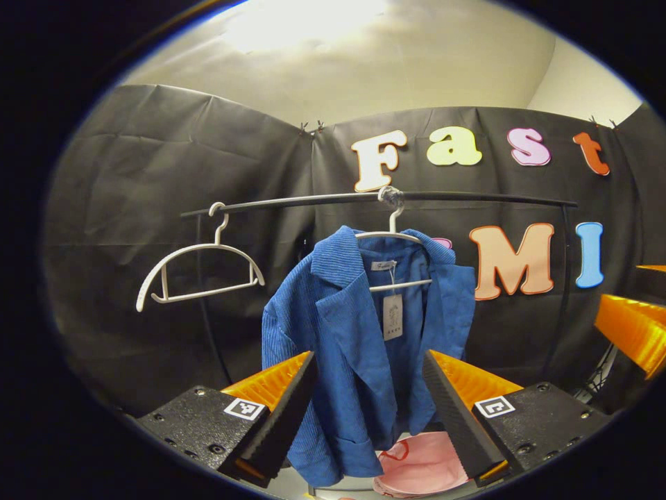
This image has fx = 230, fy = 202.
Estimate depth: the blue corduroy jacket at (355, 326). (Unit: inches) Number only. 9.7
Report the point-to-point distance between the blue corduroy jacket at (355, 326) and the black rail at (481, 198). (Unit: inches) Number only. 12.9
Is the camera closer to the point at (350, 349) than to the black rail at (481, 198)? Yes
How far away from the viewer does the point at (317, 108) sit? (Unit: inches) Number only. 45.9
